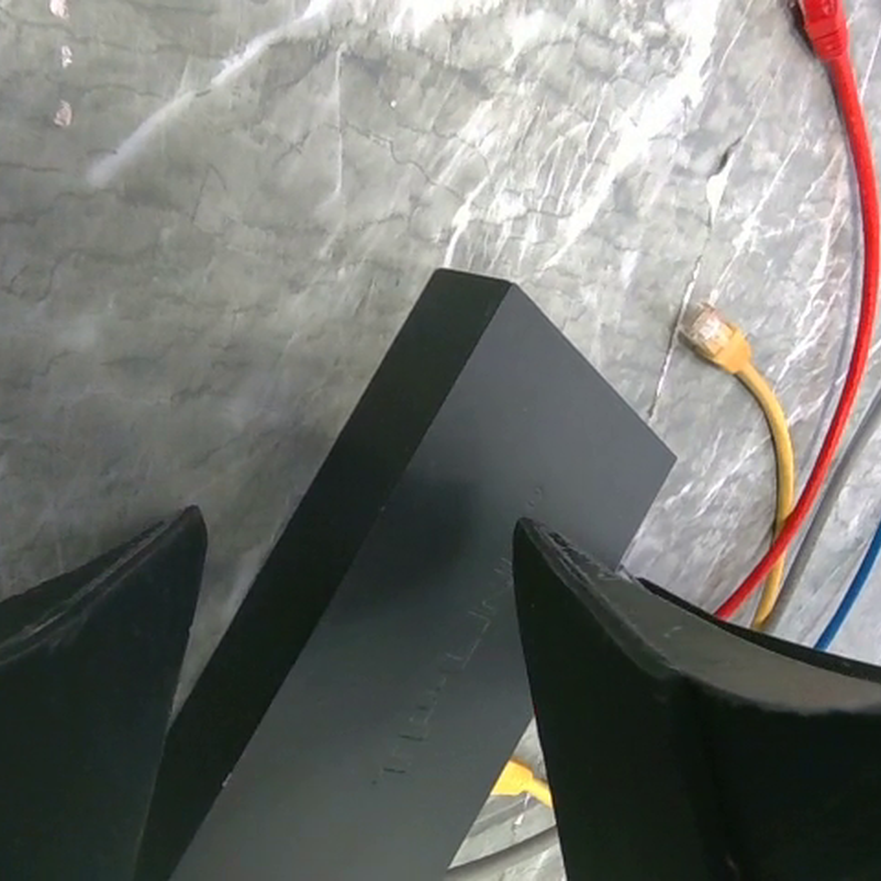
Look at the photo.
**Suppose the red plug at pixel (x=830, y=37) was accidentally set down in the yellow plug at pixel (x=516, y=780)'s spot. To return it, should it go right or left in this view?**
Right

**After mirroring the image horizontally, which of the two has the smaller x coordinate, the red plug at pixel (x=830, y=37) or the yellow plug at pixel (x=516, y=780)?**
The red plug

